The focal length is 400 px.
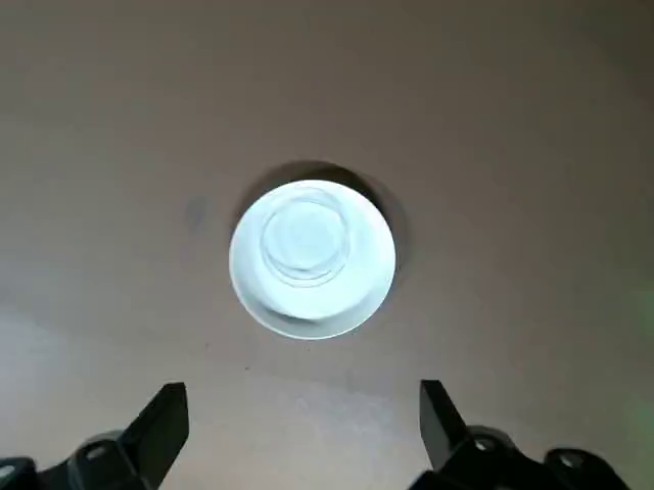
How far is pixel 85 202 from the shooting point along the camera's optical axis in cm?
42.9

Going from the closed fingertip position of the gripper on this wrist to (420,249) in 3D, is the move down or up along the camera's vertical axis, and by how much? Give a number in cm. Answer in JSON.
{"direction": "up", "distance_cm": 5.1}

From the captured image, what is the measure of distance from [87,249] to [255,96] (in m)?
0.25

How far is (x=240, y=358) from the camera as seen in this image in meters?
0.48

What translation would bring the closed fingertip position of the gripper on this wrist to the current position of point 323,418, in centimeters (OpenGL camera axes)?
(0.2, -16.6, -35.2)

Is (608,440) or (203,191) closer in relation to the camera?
(203,191)

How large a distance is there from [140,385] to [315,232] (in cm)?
28.9

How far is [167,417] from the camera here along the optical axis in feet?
0.40

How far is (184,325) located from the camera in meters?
0.47

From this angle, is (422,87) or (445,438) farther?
(422,87)

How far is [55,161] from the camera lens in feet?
1.37

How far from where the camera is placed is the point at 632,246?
469 millimetres

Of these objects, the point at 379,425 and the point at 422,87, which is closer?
the point at 422,87

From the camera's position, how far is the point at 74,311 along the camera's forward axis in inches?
18.03

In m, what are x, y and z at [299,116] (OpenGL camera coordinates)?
(-0.030, 0.138, -0.419)

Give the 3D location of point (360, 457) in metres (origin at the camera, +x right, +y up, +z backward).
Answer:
(0.043, -0.282, -0.525)

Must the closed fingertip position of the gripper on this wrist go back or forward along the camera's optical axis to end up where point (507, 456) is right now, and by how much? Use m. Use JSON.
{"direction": "back", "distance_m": 0.064}

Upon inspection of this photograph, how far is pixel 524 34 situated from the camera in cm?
40.7

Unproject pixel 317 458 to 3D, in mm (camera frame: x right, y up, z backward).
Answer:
(-15, -282, -522)

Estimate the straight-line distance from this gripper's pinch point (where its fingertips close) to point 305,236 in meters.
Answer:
0.30

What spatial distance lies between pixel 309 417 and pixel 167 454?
41.5cm

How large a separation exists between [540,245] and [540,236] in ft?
0.04

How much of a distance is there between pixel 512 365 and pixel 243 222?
1.247 ft

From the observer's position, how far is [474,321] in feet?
1.59

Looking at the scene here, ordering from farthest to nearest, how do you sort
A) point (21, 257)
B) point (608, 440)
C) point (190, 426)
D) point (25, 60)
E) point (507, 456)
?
1. point (608, 440)
2. point (190, 426)
3. point (21, 257)
4. point (25, 60)
5. point (507, 456)

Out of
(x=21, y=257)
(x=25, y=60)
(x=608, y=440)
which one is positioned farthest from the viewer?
(x=608, y=440)

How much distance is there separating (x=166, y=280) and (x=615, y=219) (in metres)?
0.53
